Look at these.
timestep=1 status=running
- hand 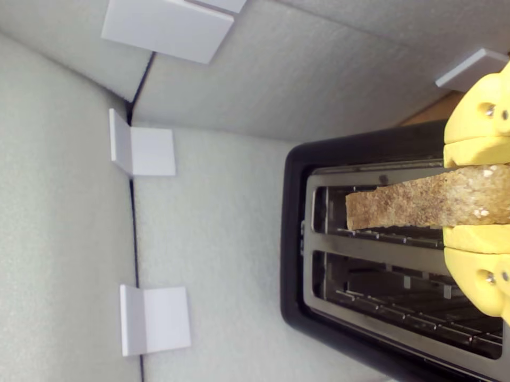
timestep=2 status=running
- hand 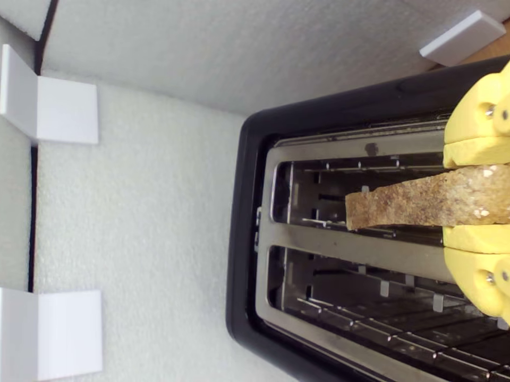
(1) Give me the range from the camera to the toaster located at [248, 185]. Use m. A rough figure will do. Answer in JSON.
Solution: {"value_m": 0.41}
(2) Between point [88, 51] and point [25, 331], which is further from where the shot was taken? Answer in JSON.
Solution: {"value": "point [88, 51]"}
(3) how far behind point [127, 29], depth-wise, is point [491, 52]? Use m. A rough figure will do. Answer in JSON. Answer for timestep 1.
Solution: {"value_m": 0.12}
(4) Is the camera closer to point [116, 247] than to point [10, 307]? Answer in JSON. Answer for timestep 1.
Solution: {"value": false}
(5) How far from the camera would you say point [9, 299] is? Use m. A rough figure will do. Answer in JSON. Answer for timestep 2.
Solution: {"value_m": 0.32}
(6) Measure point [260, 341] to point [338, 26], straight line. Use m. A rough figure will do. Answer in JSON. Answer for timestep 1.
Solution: {"value_m": 0.43}
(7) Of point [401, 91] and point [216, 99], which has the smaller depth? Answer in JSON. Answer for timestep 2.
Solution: {"value": "point [401, 91]"}
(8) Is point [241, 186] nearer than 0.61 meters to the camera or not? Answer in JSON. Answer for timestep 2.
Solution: {"value": true}
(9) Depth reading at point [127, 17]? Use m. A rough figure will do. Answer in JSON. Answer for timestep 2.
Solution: {"value_m": 0.42}
